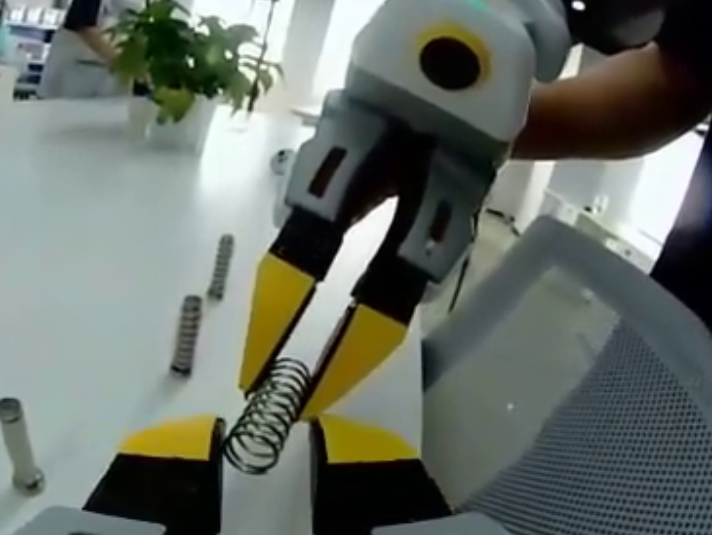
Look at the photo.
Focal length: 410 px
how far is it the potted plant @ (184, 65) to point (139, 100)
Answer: Approximately 17.0 centimeters.
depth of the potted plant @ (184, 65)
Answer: Close to 69.2 centimeters.
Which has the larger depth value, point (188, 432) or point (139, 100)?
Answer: Point (139, 100).
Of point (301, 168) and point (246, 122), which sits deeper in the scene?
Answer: point (246, 122)
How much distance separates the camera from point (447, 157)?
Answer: Around 17.5 centimeters.
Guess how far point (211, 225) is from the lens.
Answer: Approximately 49.0 centimeters.
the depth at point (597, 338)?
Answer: The depth is 25.4 centimeters.
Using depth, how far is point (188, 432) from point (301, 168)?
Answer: Roughly 10.7 centimeters in a straight line.
